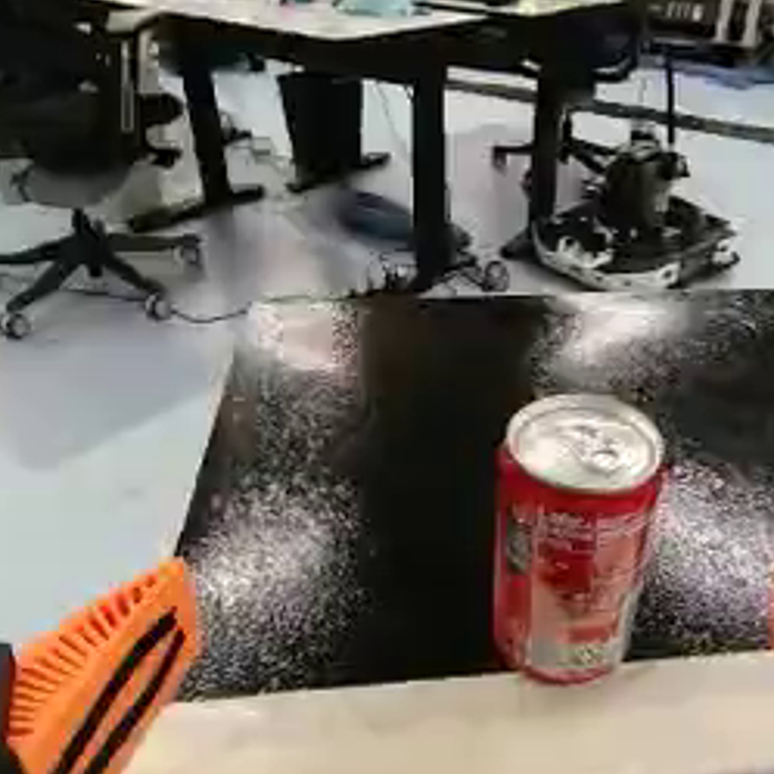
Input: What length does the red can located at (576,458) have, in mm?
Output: 111mm.
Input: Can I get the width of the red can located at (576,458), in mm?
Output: 54mm.
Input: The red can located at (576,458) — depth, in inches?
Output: 10.0in.
